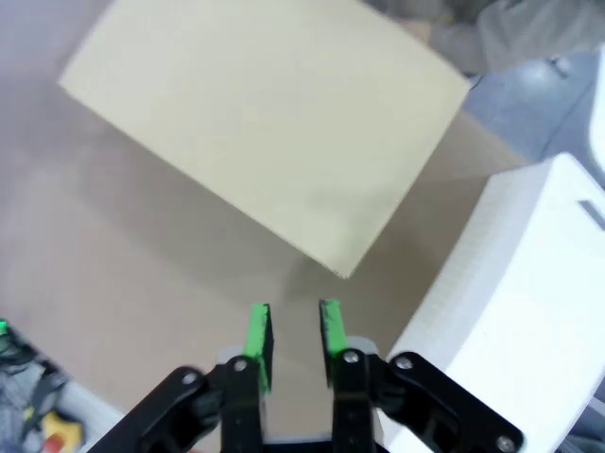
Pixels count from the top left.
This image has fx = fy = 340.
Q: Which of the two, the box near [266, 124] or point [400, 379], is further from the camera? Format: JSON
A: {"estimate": "box near [266, 124]"}
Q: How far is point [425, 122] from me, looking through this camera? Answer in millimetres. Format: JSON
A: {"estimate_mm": 265}
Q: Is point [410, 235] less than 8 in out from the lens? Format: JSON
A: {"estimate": false}
